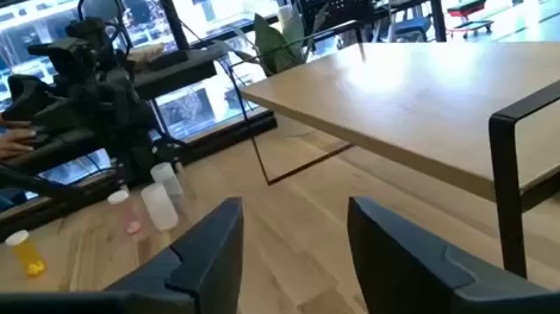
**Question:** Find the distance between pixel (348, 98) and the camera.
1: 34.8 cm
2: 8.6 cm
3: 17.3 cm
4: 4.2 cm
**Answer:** 1

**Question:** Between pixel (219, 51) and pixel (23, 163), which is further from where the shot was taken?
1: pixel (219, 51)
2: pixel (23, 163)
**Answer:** 1

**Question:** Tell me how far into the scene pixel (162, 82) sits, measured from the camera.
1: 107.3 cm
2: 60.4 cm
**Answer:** 1

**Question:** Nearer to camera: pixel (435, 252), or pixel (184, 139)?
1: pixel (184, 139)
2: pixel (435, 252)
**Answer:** 2

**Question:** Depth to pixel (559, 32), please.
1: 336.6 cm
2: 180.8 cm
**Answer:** 1

